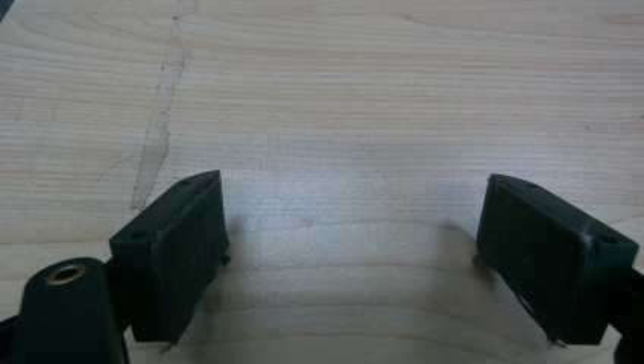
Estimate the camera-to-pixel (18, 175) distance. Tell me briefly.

The camera sees pixel (18, 175) at a depth of 12.2 centimeters.

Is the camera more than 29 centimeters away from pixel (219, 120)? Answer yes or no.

no

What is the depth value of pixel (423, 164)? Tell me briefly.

Pixel (423, 164) appears at a camera distance of 12.3 centimeters.

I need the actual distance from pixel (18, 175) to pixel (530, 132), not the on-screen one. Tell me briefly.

Straight-line distance, pixel (18, 175) to pixel (530, 132): 19.6 centimeters.

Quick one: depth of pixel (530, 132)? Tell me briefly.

From the lens, pixel (530, 132) is about 12.9 centimeters away.

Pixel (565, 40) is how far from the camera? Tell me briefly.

In this image, the depth of pixel (565, 40) is roughly 15.1 centimeters.

